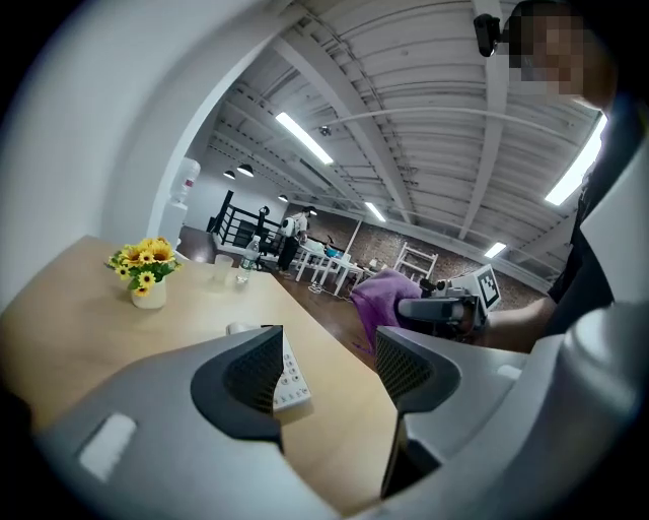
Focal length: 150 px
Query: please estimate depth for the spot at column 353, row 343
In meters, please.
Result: About 1.921 m from the camera.
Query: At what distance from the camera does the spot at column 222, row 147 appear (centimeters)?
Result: Approximately 384.6 cm.
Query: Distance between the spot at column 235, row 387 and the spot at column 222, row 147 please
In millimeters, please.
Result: That's roughly 6255 mm.
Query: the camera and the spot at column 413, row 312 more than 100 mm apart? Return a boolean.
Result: true
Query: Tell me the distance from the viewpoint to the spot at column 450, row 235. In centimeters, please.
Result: Depth: 374.6 cm.
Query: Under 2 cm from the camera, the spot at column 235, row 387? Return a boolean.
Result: false
